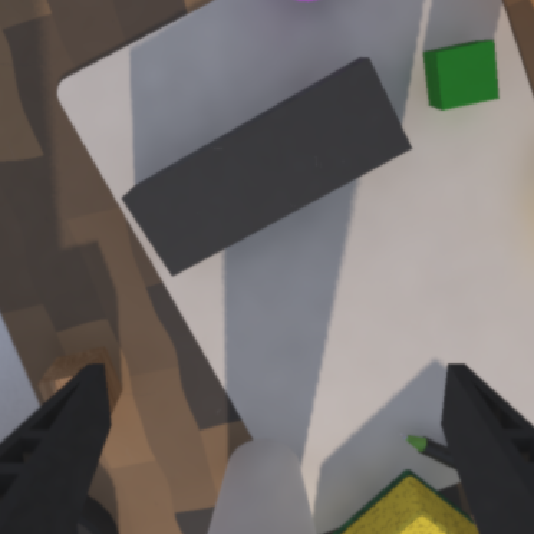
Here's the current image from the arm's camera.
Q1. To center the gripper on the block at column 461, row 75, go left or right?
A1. Right!

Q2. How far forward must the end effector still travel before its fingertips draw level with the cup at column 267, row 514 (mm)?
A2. The cup at column 267, row 514 is 124mm ahead.

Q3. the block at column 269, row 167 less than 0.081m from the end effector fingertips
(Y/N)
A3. N

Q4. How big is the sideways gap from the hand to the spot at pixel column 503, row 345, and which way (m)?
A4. Around 0.137m to the right.

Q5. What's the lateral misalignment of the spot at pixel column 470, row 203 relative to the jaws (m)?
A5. Just about 0.108m to the right.

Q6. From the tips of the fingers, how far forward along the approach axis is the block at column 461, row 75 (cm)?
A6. It's 18.0cm.

